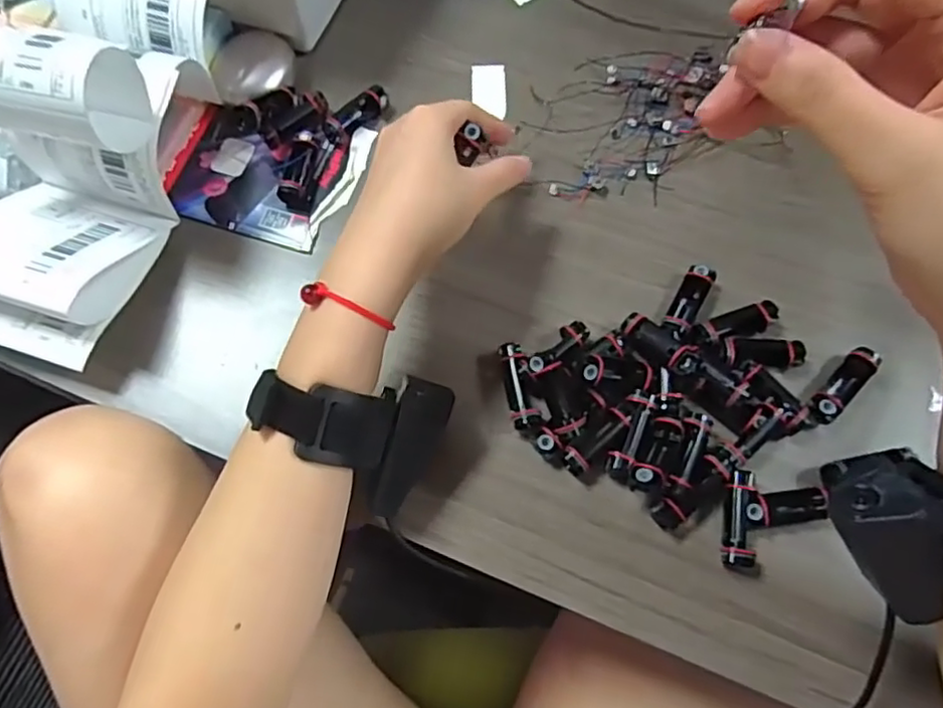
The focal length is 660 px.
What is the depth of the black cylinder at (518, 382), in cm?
37.7
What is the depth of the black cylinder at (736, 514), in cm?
34.9
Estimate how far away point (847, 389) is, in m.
0.364
